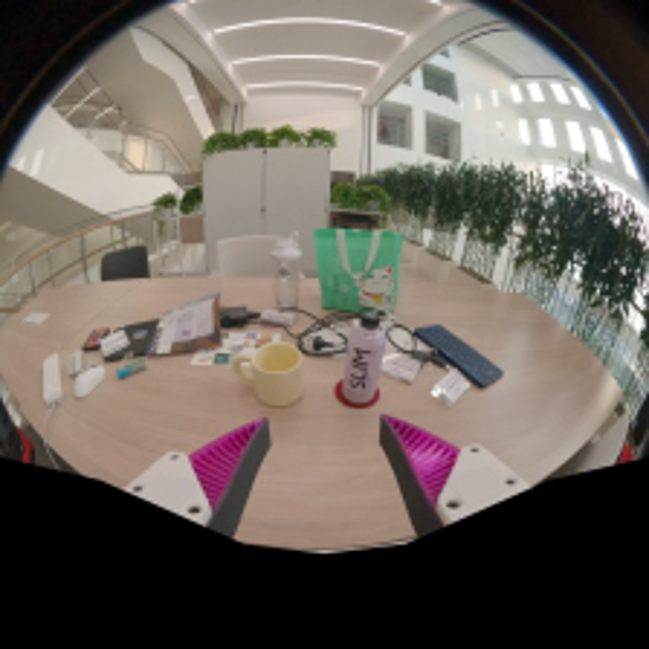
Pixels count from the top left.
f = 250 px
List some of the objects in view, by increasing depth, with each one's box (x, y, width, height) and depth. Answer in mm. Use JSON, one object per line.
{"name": "white water bottle", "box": [342, 310, 43, 96], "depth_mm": 412}
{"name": "yellow mug", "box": [232, 342, 69, 64], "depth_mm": 431}
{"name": "dark blue keyboard", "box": [414, 324, 90, 64], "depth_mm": 582}
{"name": "black cable", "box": [385, 322, 64, 46], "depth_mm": 610}
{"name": "black cable", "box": [275, 307, 84, 49], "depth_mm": 665}
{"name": "black power adapter", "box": [220, 307, 41, 20], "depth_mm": 682}
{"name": "clear plastic bottle", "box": [272, 232, 29, 78], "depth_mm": 737}
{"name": "green tote bag", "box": [313, 229, 90, 84], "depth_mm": 744}
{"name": "white chair", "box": [214, 235, 67, 40], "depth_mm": 1130}
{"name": "black chair", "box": [101, 246, 50, 35], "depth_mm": 1294}

